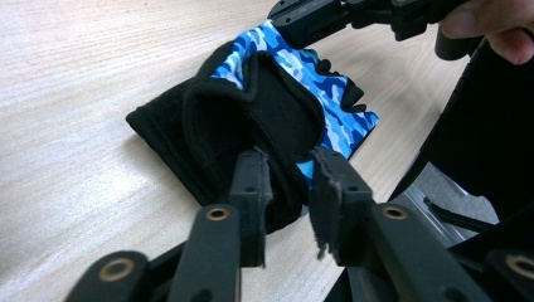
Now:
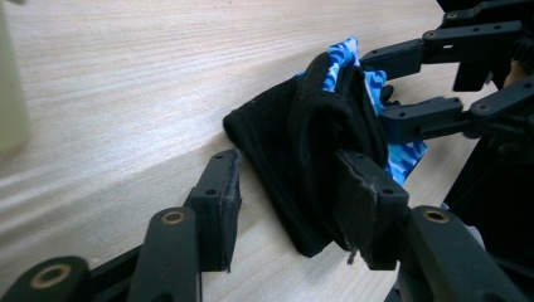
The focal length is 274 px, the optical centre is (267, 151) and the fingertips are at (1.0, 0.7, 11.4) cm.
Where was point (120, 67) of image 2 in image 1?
[14, 82]
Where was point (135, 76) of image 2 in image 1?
[32, 89]
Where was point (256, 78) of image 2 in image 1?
[176, 75]
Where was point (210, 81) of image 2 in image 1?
[123, 84]
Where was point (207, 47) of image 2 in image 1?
[118, 51]
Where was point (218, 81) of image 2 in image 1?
[132, 83]
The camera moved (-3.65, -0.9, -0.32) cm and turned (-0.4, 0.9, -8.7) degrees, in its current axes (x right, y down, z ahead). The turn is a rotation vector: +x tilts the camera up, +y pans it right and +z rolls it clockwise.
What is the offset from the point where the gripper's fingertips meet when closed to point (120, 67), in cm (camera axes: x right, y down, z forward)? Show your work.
Same point in image 1: (14, 82)
Lens distortion: small
Without the rotation = (14, 82) rotated by (0.4, -0.9, 8.7) degrees = (19, 40)
Disparity in x = 19 − 120 = -101 px
Pixels from centre = 19 − 267 = -248 px
Depth = (focal length × move right − pixels from centre × move ahead) ÷ disparity = (274 × (-3.65) − (-248) × (-0.32)) ÷ (-101) = (-1000.1 − 79.36) ÷ (-101) = -1079.46 ÷ (-101) = 10.7 cm
Right of the camera = (x − centre x) × depth ÷ focal length = (120 − 267) × 10.7 ÷ 274 = -5.7 cm
Down from the camera = (y − centre y) × depth ÷ focal length = (67 − 151) × 10.7 ÷ 274 = -3.3 cm
From the fingertips = (right, down, depth) − fingertips = (-5.7, -3.3, 10.7) − (1.0, 0.7, 11.4) = (-6.7, -4.0, -0.7) cm
If I closed now, would that point be between the fingertips? no
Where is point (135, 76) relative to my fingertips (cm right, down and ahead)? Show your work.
Same point in image 1: (32, 89)
Lens distortion: small
Without the rotation = (32, 89) rotated by (0.4, -0.9, 8.7) degrees = (36, 50)
Disparity in x = 36 − 135 = -99 px
Pixels from centre = 36 − 267 = -231 px
Depth = (focal length × move right − pixels from centre × move ahead) ÷ disparity = (274 × (-3.65) − (-231) × (-0.32)) ÷ (-99) = (-1000.1 − 73.92) ÷ (-99) = -1074.02 ÷ (-99) = 10.8 cm
Right of the camera = (x − centre x) × depth ÷ focal length = (135 − 267) × 10.8 ÷ 274 = -5.2 cm
Down from the camera = (y − centre y) × depth ÷ focal length = (76 − 151) × 10.8 ÷ 274 = -3.0 cm
From the fingertips = (right, down, depth) − fingertips = (-5.2, -3.0, 10.8) − (1.0, 0.7, 11.4) = (-6.2, -3.7, -0.6) cm
If I closed now, would that point be between the fingertips? no
